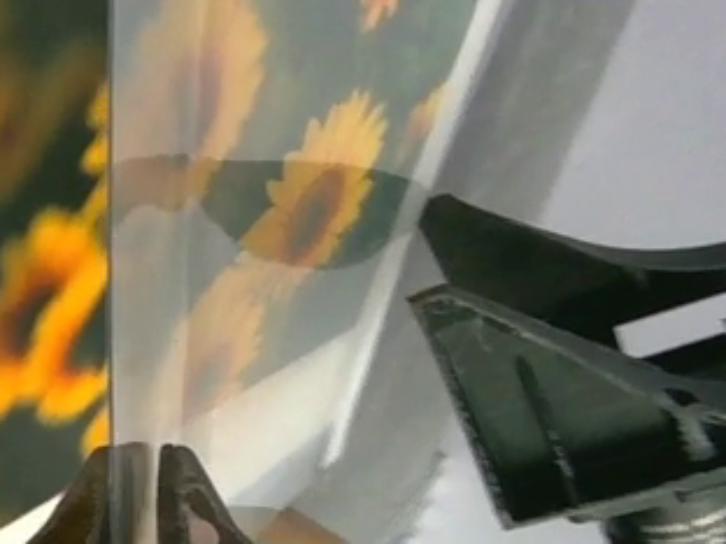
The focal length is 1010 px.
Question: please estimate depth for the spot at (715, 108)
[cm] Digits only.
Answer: 63.4

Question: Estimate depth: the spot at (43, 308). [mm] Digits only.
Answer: 185

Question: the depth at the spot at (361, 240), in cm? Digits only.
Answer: 34.2

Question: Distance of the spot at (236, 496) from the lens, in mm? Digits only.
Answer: 343

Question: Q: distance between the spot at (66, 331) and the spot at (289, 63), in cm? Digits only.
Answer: 8.3

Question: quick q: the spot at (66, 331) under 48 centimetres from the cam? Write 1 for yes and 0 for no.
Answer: 1

